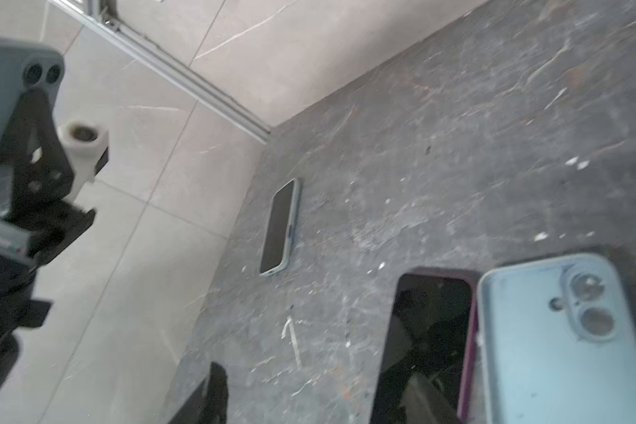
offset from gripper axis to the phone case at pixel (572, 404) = 14 centimetres to the right / 7 centimetres down
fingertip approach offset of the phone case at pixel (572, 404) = 4 centimetres
